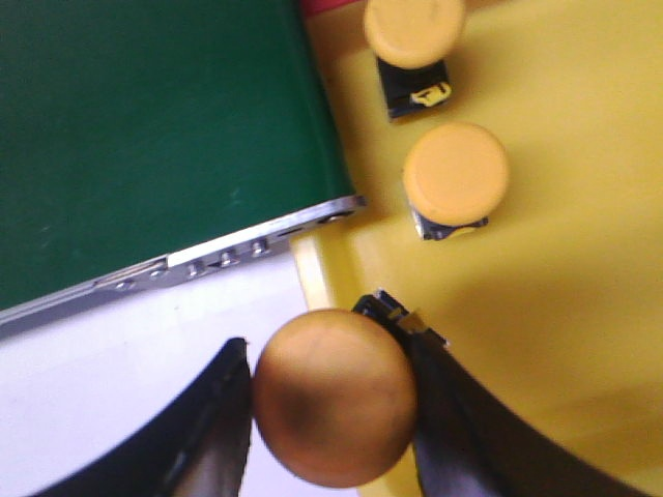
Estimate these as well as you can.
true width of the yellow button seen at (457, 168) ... 0.037 meters
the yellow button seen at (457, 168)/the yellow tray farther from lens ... the yellow tray
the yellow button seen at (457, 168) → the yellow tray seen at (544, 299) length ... 0.104 meters
